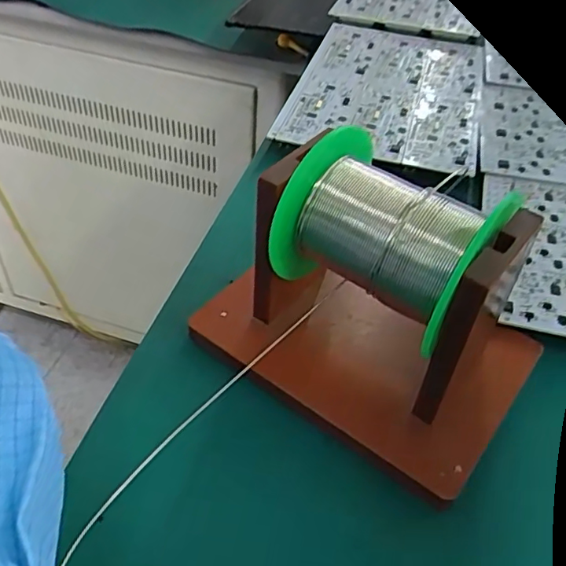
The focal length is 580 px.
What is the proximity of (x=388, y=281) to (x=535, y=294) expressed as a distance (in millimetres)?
109

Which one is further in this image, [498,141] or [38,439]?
[498,141]

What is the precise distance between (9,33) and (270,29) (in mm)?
383

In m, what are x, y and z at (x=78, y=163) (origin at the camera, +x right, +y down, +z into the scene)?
(-0.297, -0.173, 0.839)

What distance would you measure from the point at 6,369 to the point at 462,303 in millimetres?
154

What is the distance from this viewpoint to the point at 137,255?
3.077ft

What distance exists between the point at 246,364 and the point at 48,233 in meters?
0.794

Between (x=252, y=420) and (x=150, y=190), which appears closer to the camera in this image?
(x=252, y=420)

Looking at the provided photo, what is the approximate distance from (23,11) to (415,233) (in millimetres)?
669

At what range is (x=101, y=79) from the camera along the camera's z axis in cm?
72.3

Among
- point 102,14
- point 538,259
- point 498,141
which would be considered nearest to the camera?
point 538,259

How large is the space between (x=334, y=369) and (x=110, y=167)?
648 mm

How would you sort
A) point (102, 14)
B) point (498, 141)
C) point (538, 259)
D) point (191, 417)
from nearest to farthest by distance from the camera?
point (191, 417)
point (538, 259)
point (498, 141)
point (102, 14)

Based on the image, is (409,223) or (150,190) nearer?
(409,223)

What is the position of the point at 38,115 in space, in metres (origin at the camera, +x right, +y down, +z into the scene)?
(-0.341, -0.233, 0.803)

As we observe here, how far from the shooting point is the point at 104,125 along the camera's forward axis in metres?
0.780

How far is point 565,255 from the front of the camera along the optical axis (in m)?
0.309

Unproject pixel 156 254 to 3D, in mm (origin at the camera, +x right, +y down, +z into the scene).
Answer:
(-201, -46, 921)

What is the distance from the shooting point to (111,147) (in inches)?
31.35

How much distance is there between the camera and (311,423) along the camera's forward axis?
0.803 ft

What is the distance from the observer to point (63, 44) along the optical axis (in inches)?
27.55

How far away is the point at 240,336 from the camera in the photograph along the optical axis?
10.66 inches

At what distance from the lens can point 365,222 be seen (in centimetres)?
22.4
